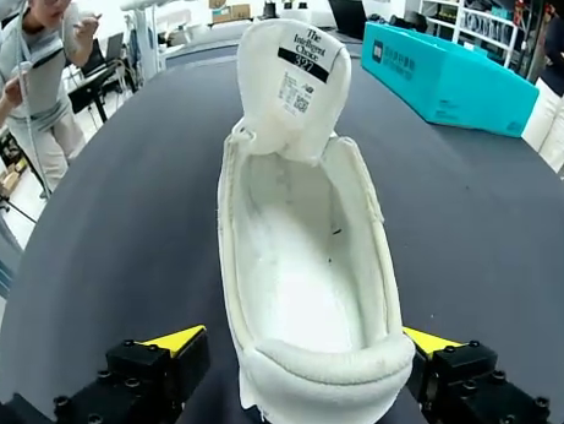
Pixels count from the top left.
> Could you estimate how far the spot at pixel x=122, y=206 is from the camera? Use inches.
10.5 inches
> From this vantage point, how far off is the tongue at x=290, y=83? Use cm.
14.0 centimetres
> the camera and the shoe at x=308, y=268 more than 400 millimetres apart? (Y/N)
N
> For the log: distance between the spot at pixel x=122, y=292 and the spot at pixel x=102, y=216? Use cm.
12.3 centimetres
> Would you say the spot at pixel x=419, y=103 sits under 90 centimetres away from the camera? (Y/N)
Y
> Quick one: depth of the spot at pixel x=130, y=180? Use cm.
30.0 centimetres
